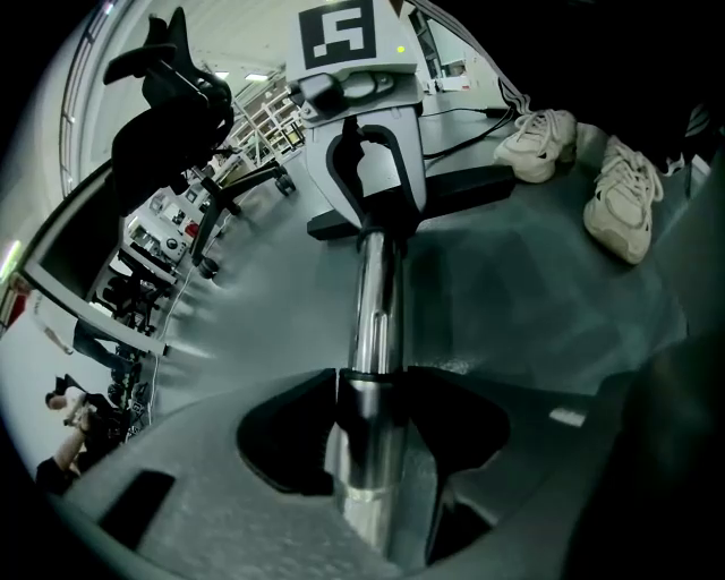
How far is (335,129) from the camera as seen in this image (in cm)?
14.4
